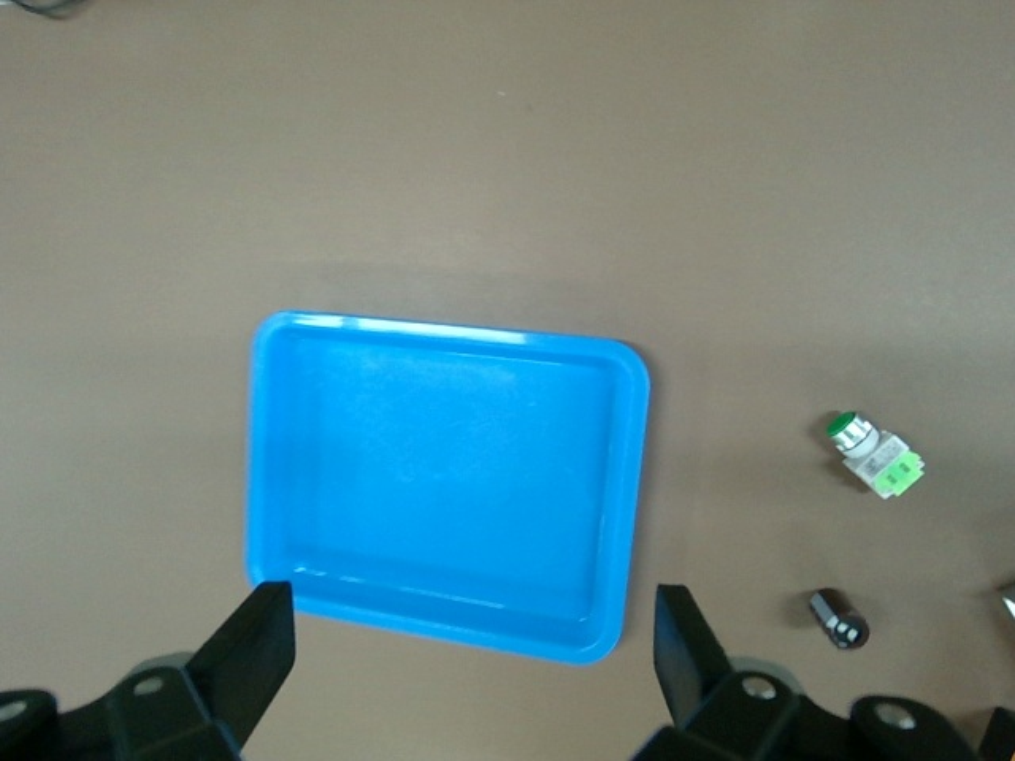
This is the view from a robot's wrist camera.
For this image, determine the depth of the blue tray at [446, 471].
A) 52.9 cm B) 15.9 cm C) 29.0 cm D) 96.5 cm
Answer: A
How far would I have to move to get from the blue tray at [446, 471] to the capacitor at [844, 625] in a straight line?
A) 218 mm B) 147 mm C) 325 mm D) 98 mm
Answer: C
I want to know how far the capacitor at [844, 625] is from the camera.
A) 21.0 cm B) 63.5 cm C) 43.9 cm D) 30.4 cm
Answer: C
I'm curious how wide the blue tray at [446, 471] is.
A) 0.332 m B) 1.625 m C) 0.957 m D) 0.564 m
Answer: A
